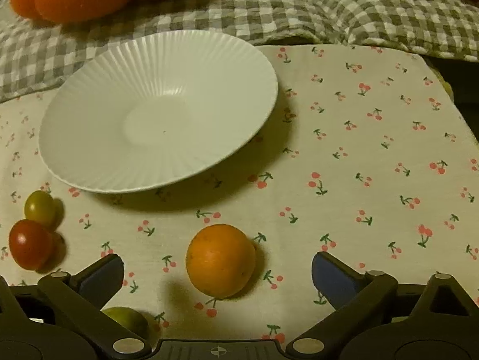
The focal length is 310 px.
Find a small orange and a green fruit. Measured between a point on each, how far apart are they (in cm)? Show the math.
Small orange: pixel (219, 261), depth ~ 16.1 cm
Green fruit: pixel (128, 318), depth ~ 15.7 cm
Difference across the image ~ 6.3 cm
Depth difference = 16.1 - 15.7 = 0.4 cm
Straight-line distance = sqrt(difference across the image**2 + depth difference**2) = sqrt(6.3**2 + 0.4**2) = 6.3 cm
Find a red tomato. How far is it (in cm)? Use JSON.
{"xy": [30, 240], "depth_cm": 18.9}
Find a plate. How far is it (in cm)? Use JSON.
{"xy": [158, 108], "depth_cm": 28.6}
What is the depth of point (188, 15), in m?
0.326
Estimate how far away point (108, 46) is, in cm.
32.5
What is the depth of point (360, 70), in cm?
28.1
